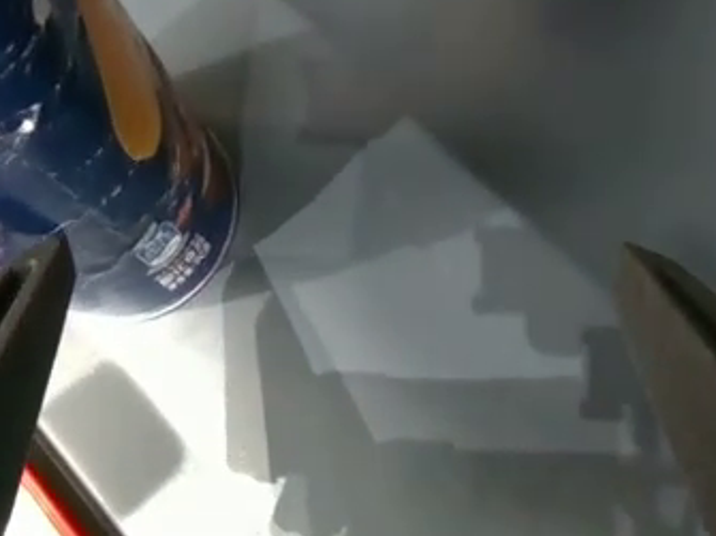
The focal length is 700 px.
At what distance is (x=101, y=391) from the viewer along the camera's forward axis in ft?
0.650

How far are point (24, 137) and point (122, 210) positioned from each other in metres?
0.037

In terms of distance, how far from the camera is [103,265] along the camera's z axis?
15.3 cm

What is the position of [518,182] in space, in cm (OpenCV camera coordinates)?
(4.7, -2.6, 21.6)

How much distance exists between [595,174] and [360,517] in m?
0.121

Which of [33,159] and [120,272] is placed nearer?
[33,159]

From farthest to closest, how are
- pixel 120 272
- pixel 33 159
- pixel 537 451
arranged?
1. pixel 537 451
2. pixel 120 272
3. pixel 33 159

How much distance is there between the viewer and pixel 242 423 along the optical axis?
0.196 m

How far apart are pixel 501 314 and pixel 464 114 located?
64mm

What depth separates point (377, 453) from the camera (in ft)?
0.639

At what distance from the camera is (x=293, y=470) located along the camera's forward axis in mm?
193

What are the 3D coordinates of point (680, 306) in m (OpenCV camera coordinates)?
(0.048, 0.006, 0.110)

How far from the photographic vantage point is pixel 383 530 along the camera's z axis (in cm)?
18.9

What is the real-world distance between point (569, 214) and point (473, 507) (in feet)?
0.292

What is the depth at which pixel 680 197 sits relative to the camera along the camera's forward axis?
0.699 ft

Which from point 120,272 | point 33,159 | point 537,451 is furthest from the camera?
point 537,451

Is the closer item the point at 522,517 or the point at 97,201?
the point at 97,201

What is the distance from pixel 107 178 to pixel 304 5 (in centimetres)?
12.1

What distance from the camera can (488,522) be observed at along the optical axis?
0.190 m

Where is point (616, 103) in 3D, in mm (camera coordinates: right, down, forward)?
(77, -49, 219)

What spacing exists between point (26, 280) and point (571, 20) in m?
0.184

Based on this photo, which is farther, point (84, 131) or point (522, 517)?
point (522, 517)

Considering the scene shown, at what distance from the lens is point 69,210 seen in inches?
4.95
